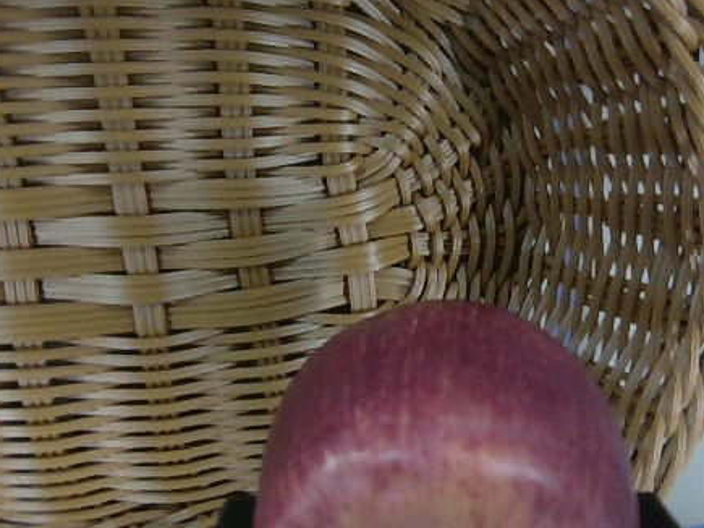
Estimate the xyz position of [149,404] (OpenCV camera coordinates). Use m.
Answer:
(-0.061, 0.042, 0.230)

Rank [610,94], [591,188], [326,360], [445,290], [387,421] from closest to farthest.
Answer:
[387,421]
[326,360]
[610,94]
[591,188]
[445,290]

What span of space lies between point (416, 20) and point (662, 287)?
0.103 meters

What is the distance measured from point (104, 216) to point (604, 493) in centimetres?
15.2

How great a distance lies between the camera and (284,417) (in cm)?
13.9

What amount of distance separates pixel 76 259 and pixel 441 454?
0.137 m

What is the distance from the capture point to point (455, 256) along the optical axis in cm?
23.9

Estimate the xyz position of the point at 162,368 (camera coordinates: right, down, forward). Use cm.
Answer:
(-5.6, 3.1, 22.8)

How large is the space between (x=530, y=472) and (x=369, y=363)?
0.033 metres

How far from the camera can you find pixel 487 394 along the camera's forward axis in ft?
0.405

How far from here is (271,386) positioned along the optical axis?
0.236 m

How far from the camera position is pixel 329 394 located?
0.430ft

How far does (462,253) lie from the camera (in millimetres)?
240

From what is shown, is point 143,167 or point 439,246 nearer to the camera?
point 143,167

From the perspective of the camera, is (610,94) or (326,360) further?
(610,94)

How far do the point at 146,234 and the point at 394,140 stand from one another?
3.00 inches

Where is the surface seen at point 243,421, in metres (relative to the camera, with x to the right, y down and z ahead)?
(-0.034, 0.049, 0.238)

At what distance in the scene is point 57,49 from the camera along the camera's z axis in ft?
0.648

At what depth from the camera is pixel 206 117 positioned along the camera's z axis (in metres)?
0.210

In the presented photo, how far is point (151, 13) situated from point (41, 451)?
0.424ft

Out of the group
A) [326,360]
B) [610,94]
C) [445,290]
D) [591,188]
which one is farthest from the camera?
[445,290]

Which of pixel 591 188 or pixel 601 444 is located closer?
pixel 601 444

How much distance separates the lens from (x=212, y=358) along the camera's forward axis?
0.756ft
